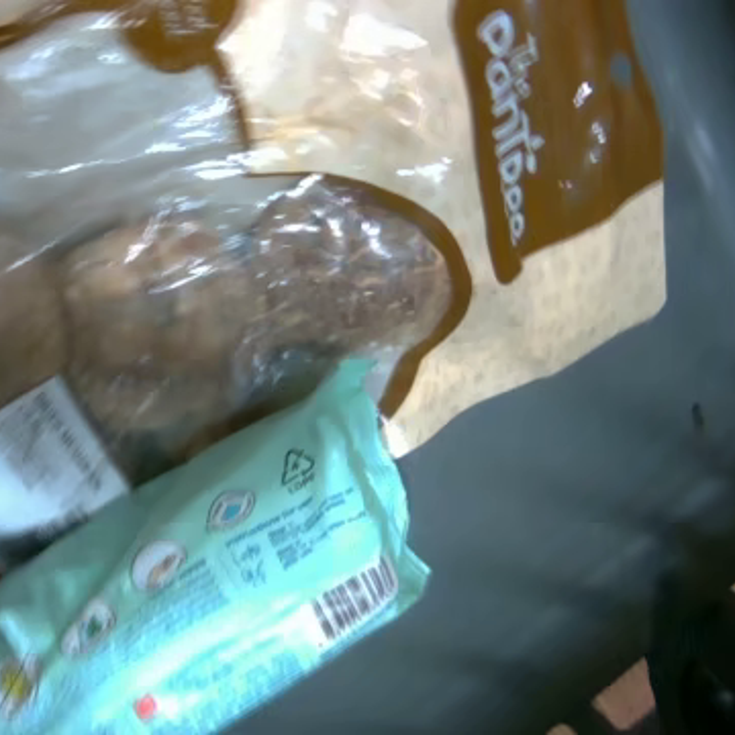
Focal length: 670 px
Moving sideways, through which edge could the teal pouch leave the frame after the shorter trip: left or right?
left
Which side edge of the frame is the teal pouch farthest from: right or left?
right
